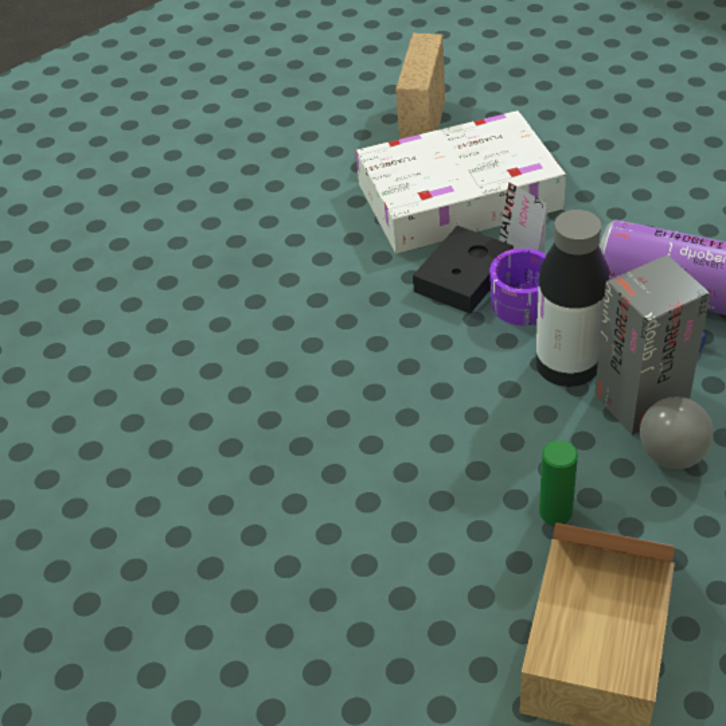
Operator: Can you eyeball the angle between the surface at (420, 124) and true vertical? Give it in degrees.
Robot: 0°.
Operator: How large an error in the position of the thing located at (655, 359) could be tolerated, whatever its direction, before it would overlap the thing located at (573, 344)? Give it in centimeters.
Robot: 1.3 cm.
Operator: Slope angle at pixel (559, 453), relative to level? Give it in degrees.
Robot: 0°.
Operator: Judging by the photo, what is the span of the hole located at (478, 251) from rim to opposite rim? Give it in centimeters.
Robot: 1.6 cm.
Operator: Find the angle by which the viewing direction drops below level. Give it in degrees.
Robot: 46°.
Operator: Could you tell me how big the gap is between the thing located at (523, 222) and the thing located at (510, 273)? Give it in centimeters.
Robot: 1.3 cm.
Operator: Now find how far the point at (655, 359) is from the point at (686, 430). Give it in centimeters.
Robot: 5.0 cm.
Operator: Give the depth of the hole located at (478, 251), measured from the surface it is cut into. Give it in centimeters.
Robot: 0.4 cm.
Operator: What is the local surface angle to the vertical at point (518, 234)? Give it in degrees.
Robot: 11°.
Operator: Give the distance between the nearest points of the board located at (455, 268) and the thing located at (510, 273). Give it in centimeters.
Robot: 0.5 cm.
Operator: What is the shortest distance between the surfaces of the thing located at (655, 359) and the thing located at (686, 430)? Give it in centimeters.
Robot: 0.4 cm.
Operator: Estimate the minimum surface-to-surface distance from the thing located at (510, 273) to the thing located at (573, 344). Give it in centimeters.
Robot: 2.2 cm.
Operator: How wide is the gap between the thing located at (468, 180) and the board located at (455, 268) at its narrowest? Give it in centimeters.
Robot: 0.5 cm.
